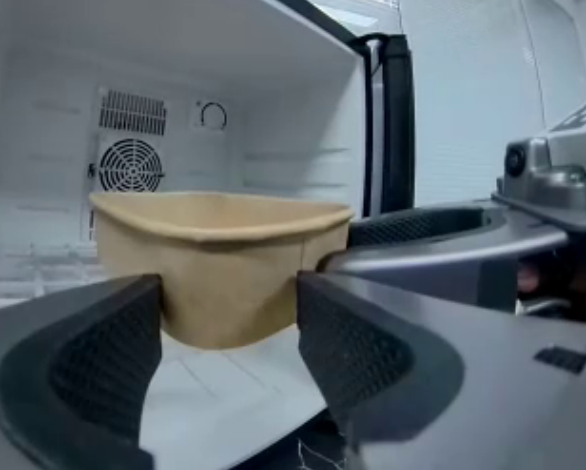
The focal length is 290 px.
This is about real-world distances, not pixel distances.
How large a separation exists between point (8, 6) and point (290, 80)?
322 mm

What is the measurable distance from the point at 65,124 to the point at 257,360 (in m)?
0.403

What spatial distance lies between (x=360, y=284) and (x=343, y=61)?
0.943ft

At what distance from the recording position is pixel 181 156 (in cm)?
36.6

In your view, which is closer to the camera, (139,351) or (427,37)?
(139,351)

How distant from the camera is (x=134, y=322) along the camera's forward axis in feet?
0.257

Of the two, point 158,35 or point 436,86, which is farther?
point 436,86

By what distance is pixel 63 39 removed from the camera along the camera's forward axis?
18.8cm

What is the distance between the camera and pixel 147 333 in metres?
0.089

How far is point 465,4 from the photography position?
1034mm

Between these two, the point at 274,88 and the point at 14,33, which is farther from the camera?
the point at 274,88

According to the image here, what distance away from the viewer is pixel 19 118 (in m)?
0.200

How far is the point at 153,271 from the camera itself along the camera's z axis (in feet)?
0.318

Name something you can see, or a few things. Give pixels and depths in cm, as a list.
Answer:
- round fan grille (128,162): 30.0 cm
- container (221,265): 9.5 cm
- open fridge (179,33): 21.0 cm

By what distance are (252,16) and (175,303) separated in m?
0.229

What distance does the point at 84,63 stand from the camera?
0.232m

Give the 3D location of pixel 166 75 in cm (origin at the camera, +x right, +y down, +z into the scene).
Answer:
(-16.2, -20.4, 30.8)

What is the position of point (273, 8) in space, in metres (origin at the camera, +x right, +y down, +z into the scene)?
(-0.008, -0.182, 0.187)
